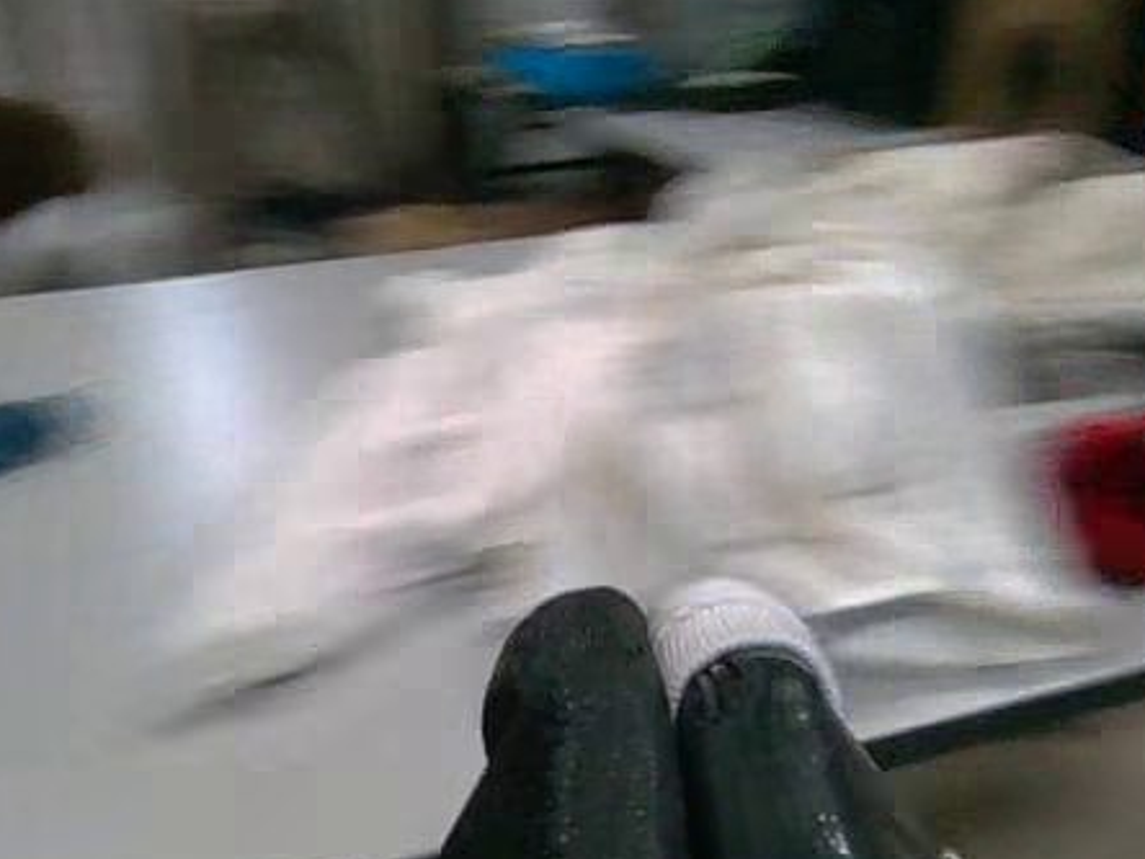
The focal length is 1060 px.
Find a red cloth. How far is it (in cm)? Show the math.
Location: (1128, 475)
Opposite edges: (1129, 419), (1129, 584)
Span in pixels = 584 - 419 = 165 px
Physical span ≈ 6.2 cm
Depth = focal length × physical span / span in pixels = 1060 × 6.2 / 165 = 39.8 cm
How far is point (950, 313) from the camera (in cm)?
41.6
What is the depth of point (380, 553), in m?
0.39
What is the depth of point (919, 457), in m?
0.40
